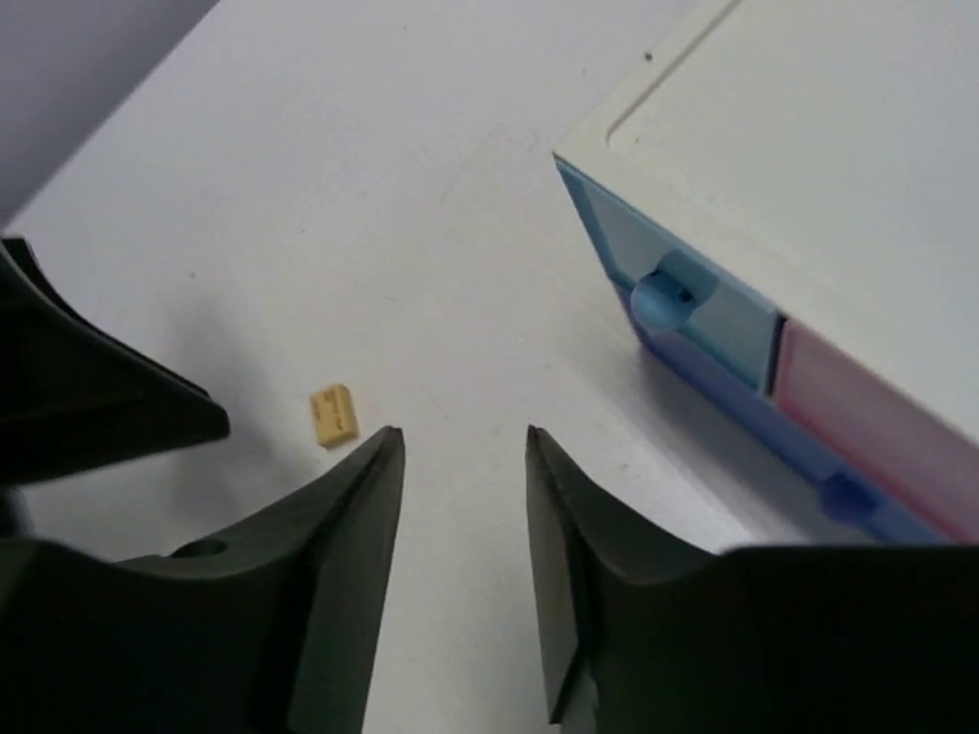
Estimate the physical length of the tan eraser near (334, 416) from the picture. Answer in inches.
1.4 in
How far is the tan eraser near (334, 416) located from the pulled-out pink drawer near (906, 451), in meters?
0.281 m
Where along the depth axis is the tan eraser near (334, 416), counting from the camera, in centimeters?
34.9 cm
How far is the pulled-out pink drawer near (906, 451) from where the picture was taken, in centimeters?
14.4 cm
